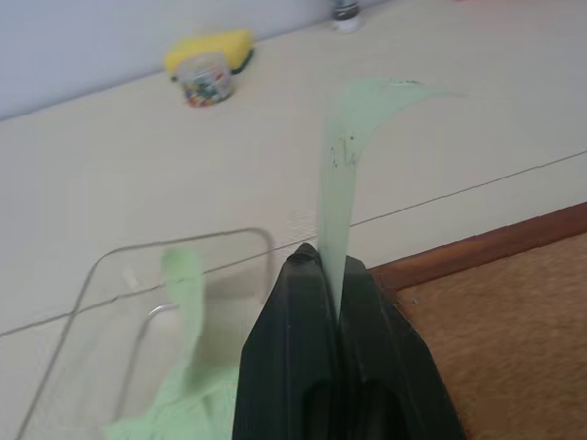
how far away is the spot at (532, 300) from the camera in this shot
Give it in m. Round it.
The distance from the camera to the spot at (532, 300) is 0.19m.

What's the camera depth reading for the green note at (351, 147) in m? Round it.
In this image, the depth of the green note at (351, 147) is roughly 0.08m.

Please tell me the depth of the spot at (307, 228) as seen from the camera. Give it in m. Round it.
Measured from the camera, the spot at (307, 228) is 0.27m away.

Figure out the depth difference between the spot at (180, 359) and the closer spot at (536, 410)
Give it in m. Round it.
Relative to the spot at (536, 410), the spot at (180, 359) is further back by 0.04m.

